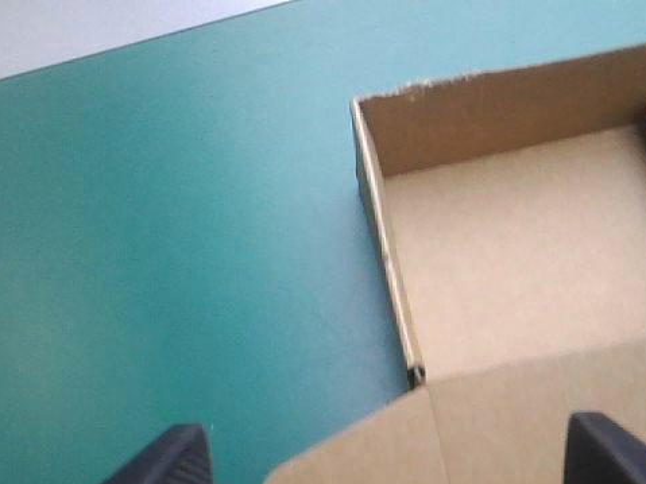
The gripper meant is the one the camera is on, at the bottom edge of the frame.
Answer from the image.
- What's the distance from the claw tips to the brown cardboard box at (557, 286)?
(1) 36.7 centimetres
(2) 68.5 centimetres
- 1
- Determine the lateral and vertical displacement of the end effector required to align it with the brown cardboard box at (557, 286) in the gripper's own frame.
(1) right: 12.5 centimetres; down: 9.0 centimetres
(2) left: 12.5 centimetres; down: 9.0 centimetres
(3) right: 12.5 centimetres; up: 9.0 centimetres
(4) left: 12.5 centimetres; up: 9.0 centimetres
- 1
